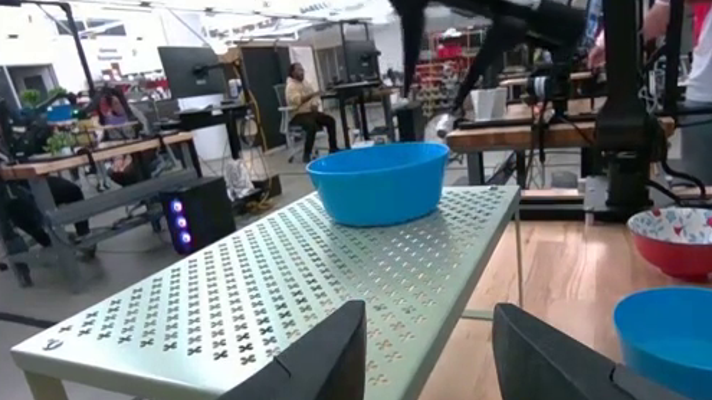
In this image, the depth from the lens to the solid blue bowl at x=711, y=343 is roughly 37.8 centimeters.
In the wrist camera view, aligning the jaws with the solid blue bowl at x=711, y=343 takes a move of 24.8 centimeters to the right and 14.8 centimeters down.
